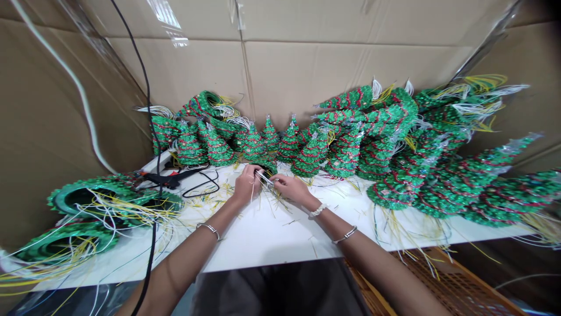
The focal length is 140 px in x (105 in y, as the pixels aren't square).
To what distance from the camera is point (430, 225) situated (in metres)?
0.325

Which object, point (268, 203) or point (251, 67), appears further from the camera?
point (251, 67)

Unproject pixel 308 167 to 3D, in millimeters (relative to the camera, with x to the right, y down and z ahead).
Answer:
(96, 38, 443)

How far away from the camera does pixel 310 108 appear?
0.563 m

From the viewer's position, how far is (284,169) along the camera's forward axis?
1.657 ft

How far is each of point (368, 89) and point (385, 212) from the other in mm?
507

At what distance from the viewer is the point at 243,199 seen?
13.39 inches

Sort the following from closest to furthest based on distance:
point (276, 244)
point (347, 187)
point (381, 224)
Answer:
point (276, 244), point (381, 224), point (347, 187)

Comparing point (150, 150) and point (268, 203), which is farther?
point (150, 150)

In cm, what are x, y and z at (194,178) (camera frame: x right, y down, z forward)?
(-28.5, 8.9, 46.2)

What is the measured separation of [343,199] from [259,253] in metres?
0.269

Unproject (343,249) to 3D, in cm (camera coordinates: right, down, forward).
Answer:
(12.2, 22.9, 26.1)

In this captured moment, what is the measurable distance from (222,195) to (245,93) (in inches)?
18.30

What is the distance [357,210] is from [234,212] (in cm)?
31.4

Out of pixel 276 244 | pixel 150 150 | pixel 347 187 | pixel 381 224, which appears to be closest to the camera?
pixel 276 244

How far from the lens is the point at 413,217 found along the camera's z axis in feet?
1.130

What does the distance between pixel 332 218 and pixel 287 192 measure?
119mm

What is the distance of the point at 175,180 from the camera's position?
430 mm

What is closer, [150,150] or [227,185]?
[227,185]

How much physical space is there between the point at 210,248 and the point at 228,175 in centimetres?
26.5

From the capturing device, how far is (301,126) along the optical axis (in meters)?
0.634

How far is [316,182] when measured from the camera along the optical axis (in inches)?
17.59

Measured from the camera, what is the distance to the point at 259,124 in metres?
0.597
